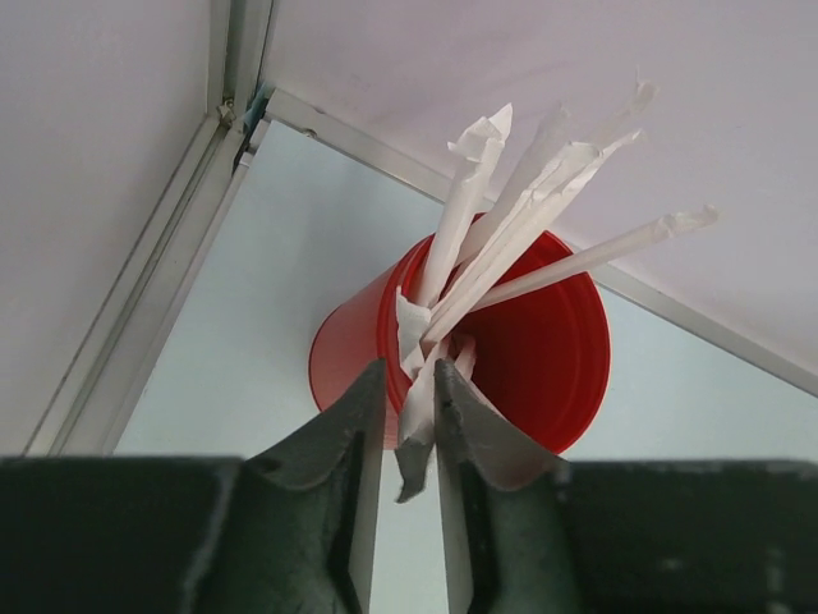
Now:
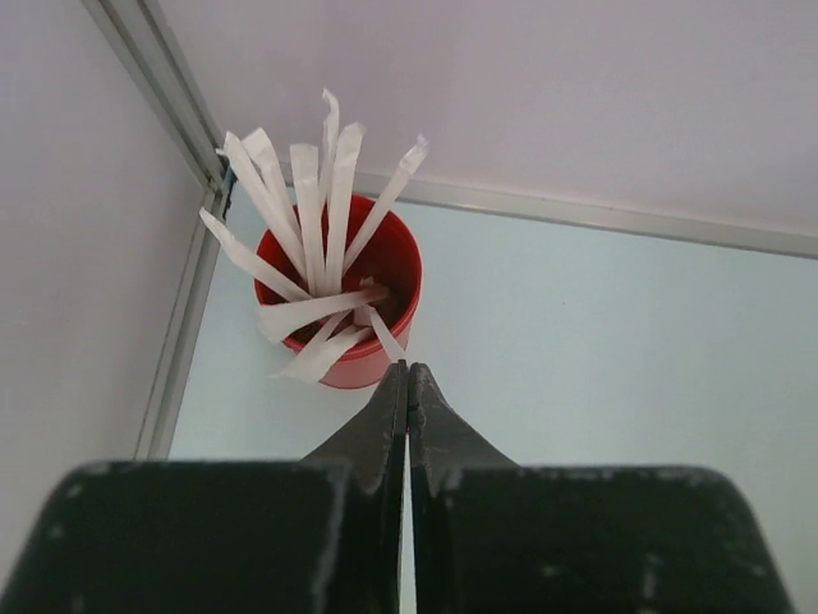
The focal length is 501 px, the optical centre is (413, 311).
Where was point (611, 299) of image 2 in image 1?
[659, 398]
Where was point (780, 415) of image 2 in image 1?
hidden
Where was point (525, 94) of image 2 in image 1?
[709, 157]
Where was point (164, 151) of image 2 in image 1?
[195, 40]
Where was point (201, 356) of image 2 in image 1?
[169, 364]
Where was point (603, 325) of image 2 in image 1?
[649, 425]
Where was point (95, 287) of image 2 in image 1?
[48, 232]
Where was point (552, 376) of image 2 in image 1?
hidden
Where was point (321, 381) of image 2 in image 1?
hidden
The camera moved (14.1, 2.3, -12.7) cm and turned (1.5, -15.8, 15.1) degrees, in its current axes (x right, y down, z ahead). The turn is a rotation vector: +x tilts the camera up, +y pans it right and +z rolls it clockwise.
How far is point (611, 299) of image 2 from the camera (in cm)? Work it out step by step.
Same point in image 1: (659, 398)
Lens distortion: small
Without the rotation = (659, 398) rotated by (-1.5, 15.8, -15.1) degrees = (884, 329)
Parallax in x = 884 − 611 = 273 px
Pixels from centre = 884 − 413 = 471 px
Depth = (focal length × move right − pixels from centre × move ahead) ÷ parallax = (501 × 14.1 − 471 × (-12.7)) ÷ 273 = (7064.1 − (-5981.7)) ÷ 273 = 13045.8 ÷ 273 = 47.8 cm
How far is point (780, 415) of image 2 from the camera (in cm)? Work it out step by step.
Same point in image 1: hidden, so can't triangulate
Depth ≈ 45.6 cm
